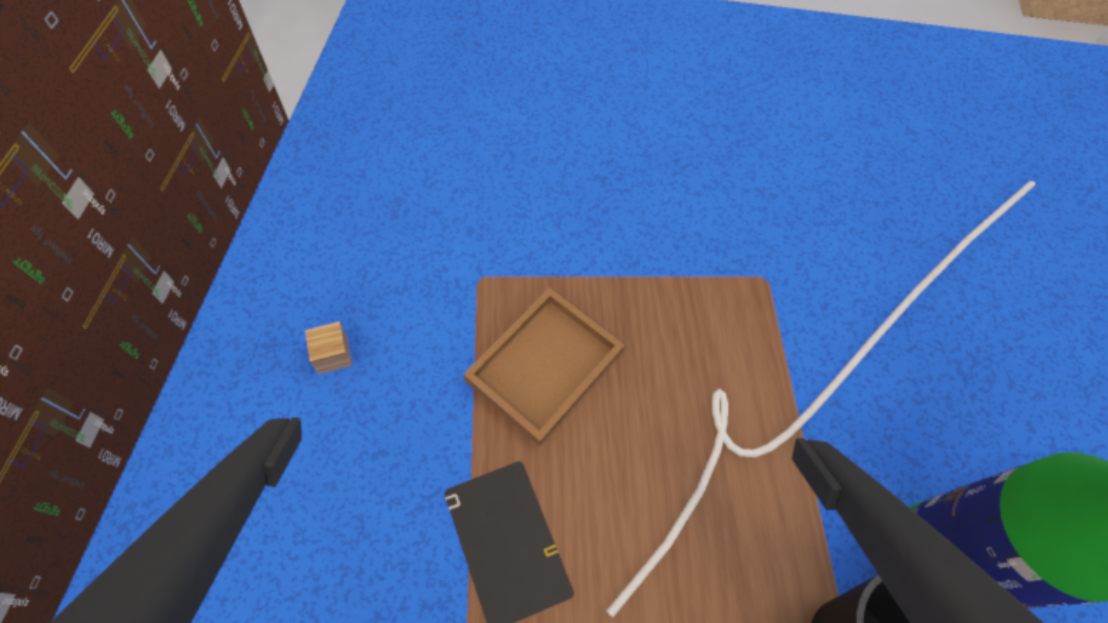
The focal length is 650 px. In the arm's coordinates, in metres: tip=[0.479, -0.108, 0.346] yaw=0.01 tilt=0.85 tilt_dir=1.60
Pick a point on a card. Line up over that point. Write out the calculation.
Card: at (507, 546)
Going straight down, the gripper lands at: (522, 577)
Offset right in the picture ~ -0.010 m
Offset up in the picture ~ 0.017 m
Picture right, in the arm's axes = (cos(yaw), sin(yaw)) = (cos(0.01), sin(0.01)) = (1.000, 0.010)
Picture up, in the arm's axes = (-sin(yaw), cos(yaw)) = (-0.010, 1.000)
Move = offset right * picture right + offset up * picture up = -0.010 * (1.000, 0.010) + 0.017 * (-0.010, 1.000) = (-0.010, 0.017) m
Target = tip + move = (0.479, -0.108) + (-0.010, 0.017) = (0.469, -0.091) m
Length of the move = sqrt((-0.010)**2 + 0.017**2) = 0.01972 m
Lined up before moving (within 0.02 m)? 0.01972 < 0.02, so yes
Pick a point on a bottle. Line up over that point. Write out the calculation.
Bottle: at (1034, 527)
Going straight down, the gripper lands at: (522, 577)
Offset right in the picture ~ 0.227 m
Offset up in the picture ~ 0.019 m
Picture right, in the arm's axes = (cos(yaw), sin(yaw)) = (cos(0.01), sin(0.01)) = (1.000, 0.010)
Picture up, in the arm's axes = (-sin(yaw), cos(yaw)) = (-0.010, 1.000)
Move = offset right * picture right + offset up * picture up = 0.227 * (1.000, 0.010) + 0.019 * (-0.010, 1.000) = (0.227, 0.021) m
Target = tip + move = (0.479, -0.108) + (0.227, 0.021) = (0.706, -0.087) m
Length of the move = sqrt(0.227**2 + 0.021**2) = 0.228 m
Lined up before moving (within 0.02 m)? 0.228 >= 0.02, so no
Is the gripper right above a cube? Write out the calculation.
Cube: at (329, 347)
Going straight down, the gripper lands at: (522, 577)
Offset right in the picture ~ -0.134 m
Offset up in the picture ~ 0.134 m
Picture right, in the arm's axes = (cos(yaw), sin(yaw)) = (cos(0.01), sin(0.01)) = (1.000, 0.010)
Picture up, in the arm's axes = (-sin(yaw), cos(yaw)) = (-0.010, 1.000)
Move = offset right * picture right + offset up * picture up = -0.134 * (1.000, 0.010) + 0.134 * (-0.010, 1.000) = (-0.135, 0.133) m
Target = tip + move = (0.479, -0.108) + (-0.135, 0.133) = (0.344, 0.025) m
Length of the move = sqrt((-0.135)**2 + 0.133**2) = 0.190 m
Lined up (within 0.02 m)? 0.190 >= 0.02, so no
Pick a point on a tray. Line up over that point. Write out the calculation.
Tray: at (543, 365)
Going straight down, the gripper lands at: (522, 577)
Offset right in the picture ~ 0.011 m
Offset up in the picture ~ 0.136 m
Picture right, in the arm's axes = (cos(yaw), sin(yaw)) = (cos(0.01), sin(0.01)) = (1.000, 0.010)
Picture up, in the arm's axes = (-sin(yaw), cos(yaw)) = (-0.010, 1.000)
Move = offset right * picture right + offset up * picture up = 0.011 * (1.000, 0.010) + 0.136 * (-0.010, 1.000) = (0.010, 0.136) m
Target = tip + move = (0.479, -0.108) + (0.010, 0.136) = (0.489, 0.028) m
Length of the move = sqrt(0.010**2 + 0.136**2) = 0.136 m
Lined up before moving (within 0.02 m)? 0.136 >= 0.02, so no
